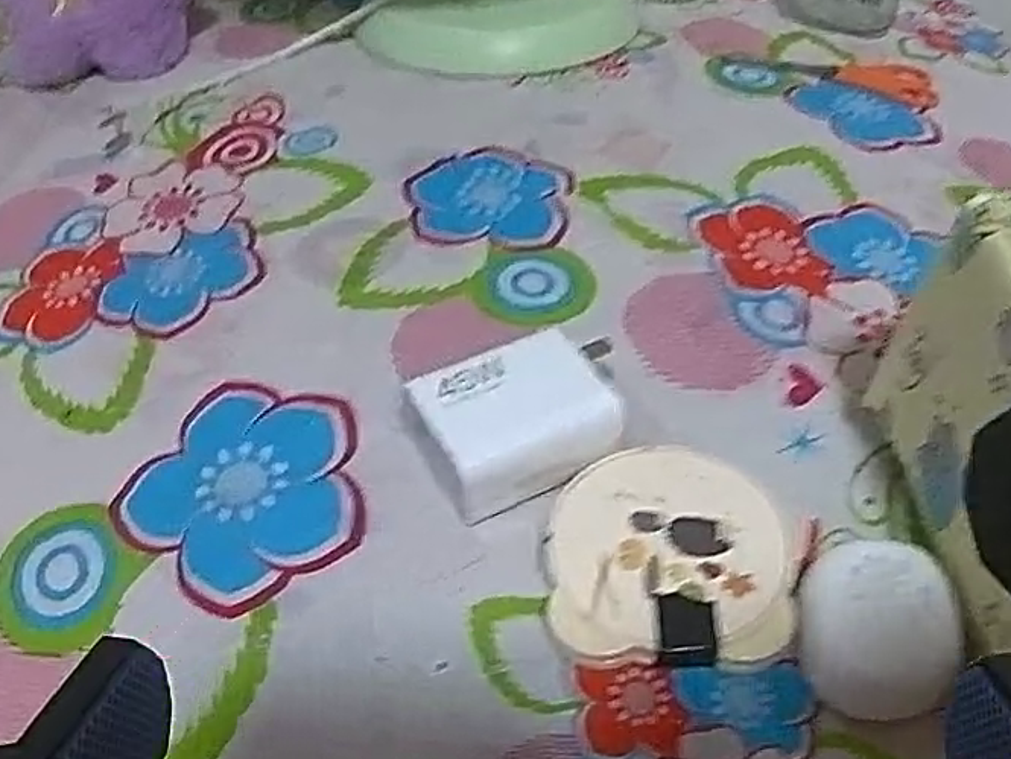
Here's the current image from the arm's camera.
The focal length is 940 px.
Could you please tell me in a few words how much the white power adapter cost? Sorry, the photo can't show that.
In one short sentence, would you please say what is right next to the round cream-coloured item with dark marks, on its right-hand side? A rounded white object is next to it on the right.
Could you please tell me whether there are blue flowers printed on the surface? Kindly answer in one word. Yes
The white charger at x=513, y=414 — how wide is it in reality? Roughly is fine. Approx. 2 in
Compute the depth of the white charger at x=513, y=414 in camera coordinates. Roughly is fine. Approx. 11 in
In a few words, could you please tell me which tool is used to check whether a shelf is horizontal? A spirit level
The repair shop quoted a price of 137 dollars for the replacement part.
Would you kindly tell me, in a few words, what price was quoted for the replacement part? 137 dollars
